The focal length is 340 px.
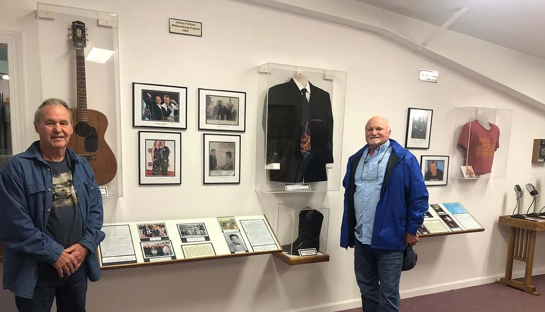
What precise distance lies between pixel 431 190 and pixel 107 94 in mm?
3137

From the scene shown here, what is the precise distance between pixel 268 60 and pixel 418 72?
1589 millimetres

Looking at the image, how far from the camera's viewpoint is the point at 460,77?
3635 mm

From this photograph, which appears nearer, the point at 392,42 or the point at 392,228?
the point at 392,228

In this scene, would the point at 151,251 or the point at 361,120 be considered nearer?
the point at 151,251

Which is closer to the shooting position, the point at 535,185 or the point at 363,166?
the point at 363,166

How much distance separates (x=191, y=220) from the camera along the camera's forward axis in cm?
261

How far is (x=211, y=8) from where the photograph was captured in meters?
2.57

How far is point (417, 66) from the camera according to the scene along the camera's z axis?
11.1 feet

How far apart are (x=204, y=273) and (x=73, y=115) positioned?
1465 millimetres

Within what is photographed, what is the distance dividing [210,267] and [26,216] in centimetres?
138

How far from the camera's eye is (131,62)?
2393mm

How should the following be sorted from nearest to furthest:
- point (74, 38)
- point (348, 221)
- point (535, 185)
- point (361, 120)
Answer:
point (74, 38) → point (348, 221) → point (361, 120) → point (535, 185)

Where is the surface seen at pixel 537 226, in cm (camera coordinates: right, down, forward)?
(274, 73, 356)

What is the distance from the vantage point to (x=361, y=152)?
2635mm

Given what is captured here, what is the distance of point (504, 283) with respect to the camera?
153 inches

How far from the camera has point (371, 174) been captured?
2.47 metres

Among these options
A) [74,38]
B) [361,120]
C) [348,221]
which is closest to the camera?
[74,38]

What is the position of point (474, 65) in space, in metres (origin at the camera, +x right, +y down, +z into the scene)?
(2.14, -0.96, 3.64)

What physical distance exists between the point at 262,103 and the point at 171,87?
718mm

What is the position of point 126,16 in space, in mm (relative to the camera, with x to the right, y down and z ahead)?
(-998, -956, 2355)

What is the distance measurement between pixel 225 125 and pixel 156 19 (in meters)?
0.89

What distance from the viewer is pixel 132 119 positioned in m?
2.42
